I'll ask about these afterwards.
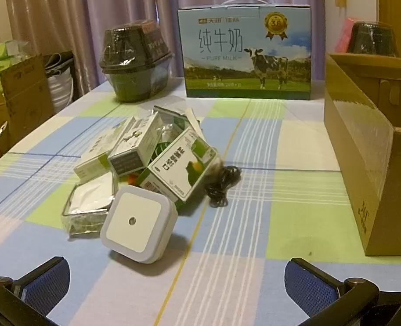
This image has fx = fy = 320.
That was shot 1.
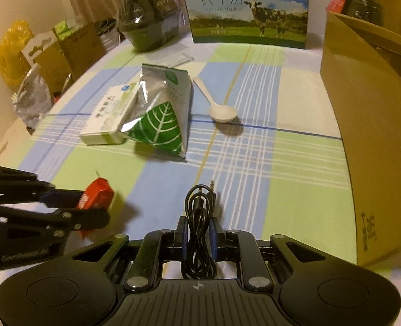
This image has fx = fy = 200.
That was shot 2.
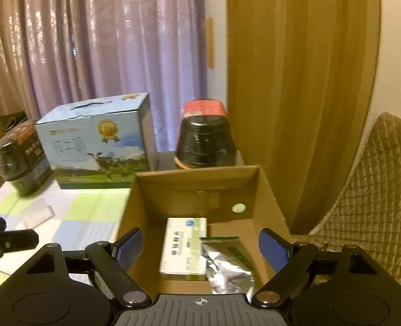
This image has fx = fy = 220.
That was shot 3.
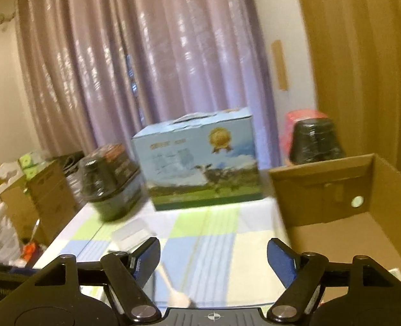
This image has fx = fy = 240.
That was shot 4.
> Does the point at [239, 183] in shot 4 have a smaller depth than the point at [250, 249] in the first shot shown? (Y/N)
N.
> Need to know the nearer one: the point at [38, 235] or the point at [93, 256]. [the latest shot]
The point at [93, 256].
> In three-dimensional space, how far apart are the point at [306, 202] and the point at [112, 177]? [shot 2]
0.214 m.
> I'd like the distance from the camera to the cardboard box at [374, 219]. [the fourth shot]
0.352 m.
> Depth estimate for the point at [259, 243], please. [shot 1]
0.300 m.
